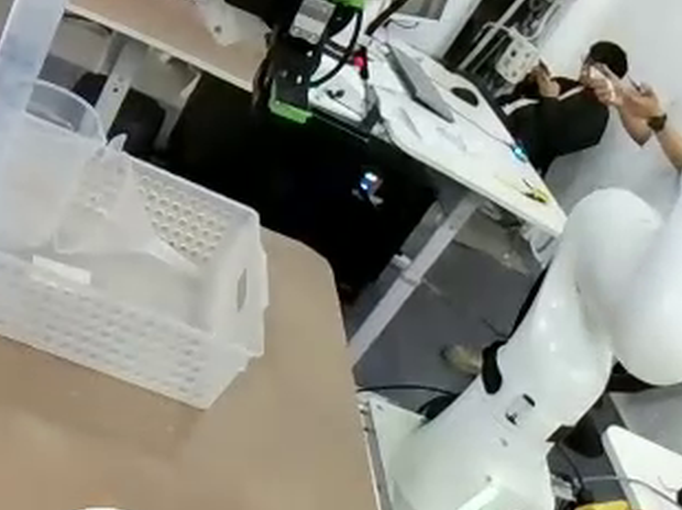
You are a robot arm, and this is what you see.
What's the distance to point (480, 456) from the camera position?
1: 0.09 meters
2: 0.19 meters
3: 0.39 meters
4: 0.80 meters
4
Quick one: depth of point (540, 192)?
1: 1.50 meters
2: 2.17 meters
2
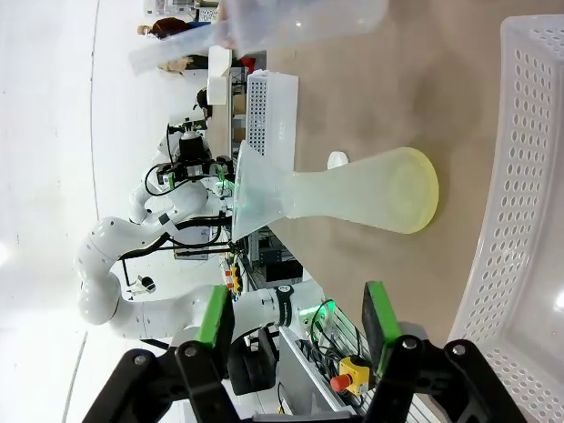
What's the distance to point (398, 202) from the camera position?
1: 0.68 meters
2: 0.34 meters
2
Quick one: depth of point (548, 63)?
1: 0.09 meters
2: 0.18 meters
2
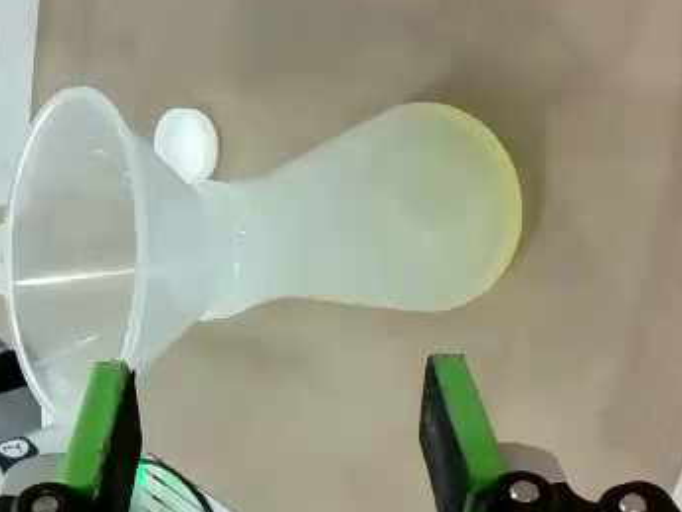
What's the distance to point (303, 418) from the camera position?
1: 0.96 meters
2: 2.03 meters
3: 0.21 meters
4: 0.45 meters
4
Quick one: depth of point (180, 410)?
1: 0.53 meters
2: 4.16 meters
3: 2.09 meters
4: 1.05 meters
1
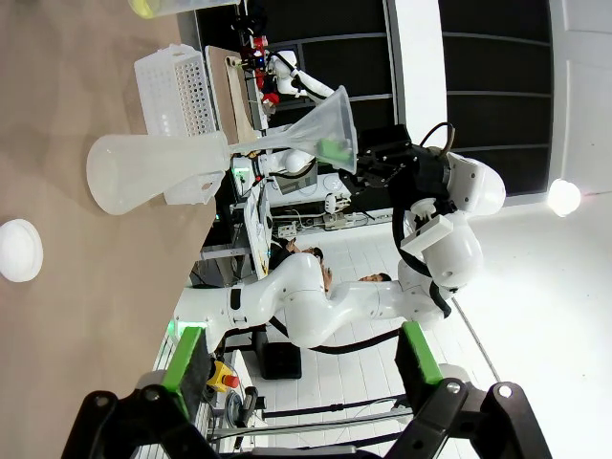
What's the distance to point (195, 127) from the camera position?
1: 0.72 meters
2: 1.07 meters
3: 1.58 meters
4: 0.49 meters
1
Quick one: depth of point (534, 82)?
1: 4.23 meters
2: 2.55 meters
1
